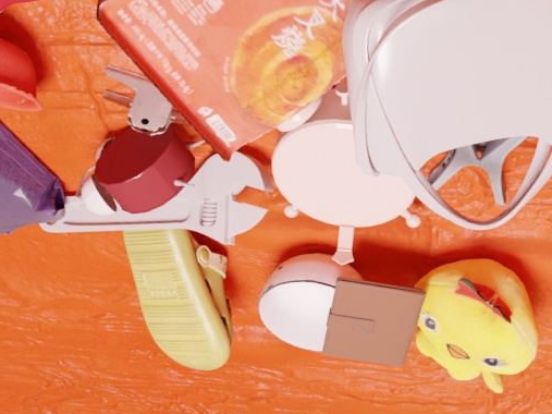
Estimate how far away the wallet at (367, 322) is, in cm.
97.7
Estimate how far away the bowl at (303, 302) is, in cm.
101.9
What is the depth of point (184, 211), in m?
0.96
